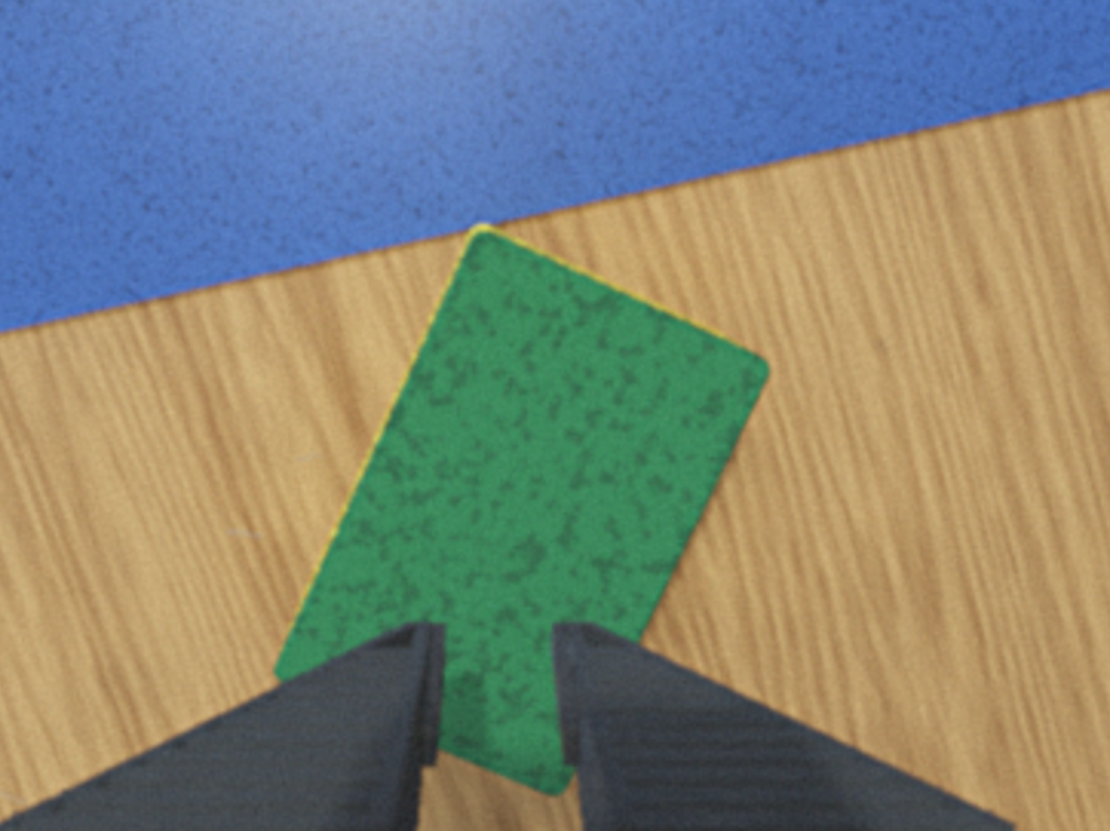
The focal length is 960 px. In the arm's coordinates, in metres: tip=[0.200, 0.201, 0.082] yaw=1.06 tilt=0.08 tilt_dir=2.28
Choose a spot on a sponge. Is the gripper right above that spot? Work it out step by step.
Sponge: at (528, 489)
Spot straight below the gripper: (490, 522)
Error right in the picture: about 0.006 m
Error up in the picture: about 0.007 m
Picture right, in the arm's axes = (cos(yaw), sin(yaw)) = (cos(1.06), sin(1.06)) = (0.489, 0.872)
Picture up, in the arm's axes = (-sin(yaw), cos(yaw)) = (-0.872, 0.489)
Move = error right * picture right + error up * picture up = 0.006 * (0.489, 0.872) + 0.007 * (-0.872, 0.489) = (-0.003, 0.009) m
Target = tip + move = (0.200, 0.201) + (-0.003, 0.009) = (0.197, 0.210) m
Length of the move = sqrt((-0.003)^2 + 0.009^2) = 0.009 m
Lined up (within 0.02 m)? 0.009 < 0.02, so yes
